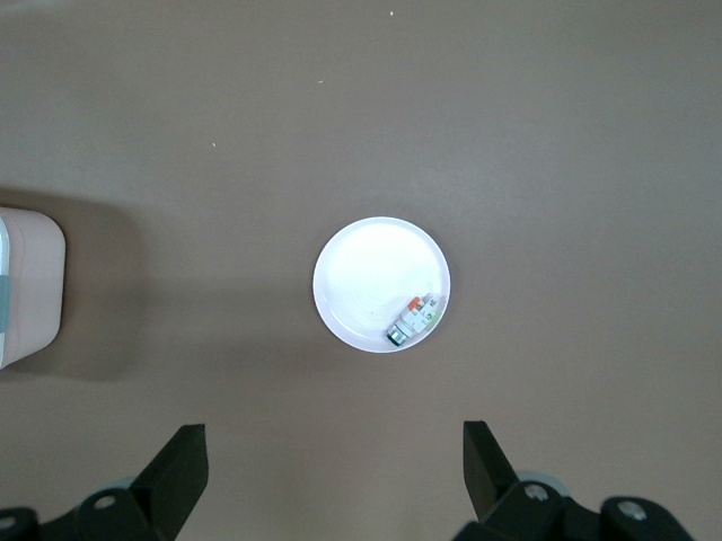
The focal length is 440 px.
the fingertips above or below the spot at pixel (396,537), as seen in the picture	above
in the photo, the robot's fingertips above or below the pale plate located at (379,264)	below
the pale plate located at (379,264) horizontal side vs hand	right
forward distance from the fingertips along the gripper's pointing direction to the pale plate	440 mm
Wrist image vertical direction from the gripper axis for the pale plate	up
